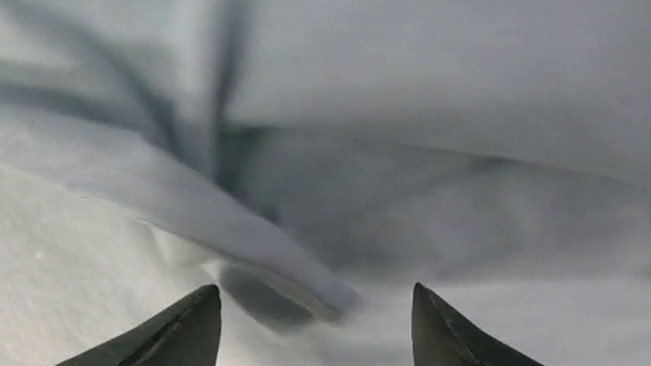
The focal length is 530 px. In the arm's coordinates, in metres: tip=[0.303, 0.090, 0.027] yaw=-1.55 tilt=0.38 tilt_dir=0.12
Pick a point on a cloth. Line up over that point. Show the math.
Cloth: pixel (317, 116)
Going straight down, the gripper lands at: (314, 299)
Error right in the image ≈ 0.001 m
Error up in the image ≈ 0.051 m
Image right, in the arm's axes = (cos(yaw), sin(yaw)) = (cos(-1.55), sin(-1.55)) = (0.021, -1.000)
Image up, in the arm's axes = (-sin(yaw), cos(yaw)) = (1.000, 0.021)
Move = error right · image right + error up · image up = 0.001 · (0.021, -1.000) + 0.051 · (1.000, 0.021) = (0.051, 0.000) m
Target = tip + move = (0.303, 0.090) + (0.051, 0.000) = (0.354, 0.090) m
Length of the move = √(0.051² + 0.000²) = 0.051 m
Lined up already (within 0.02 m)? 0.051 ≥ 0.02, so no
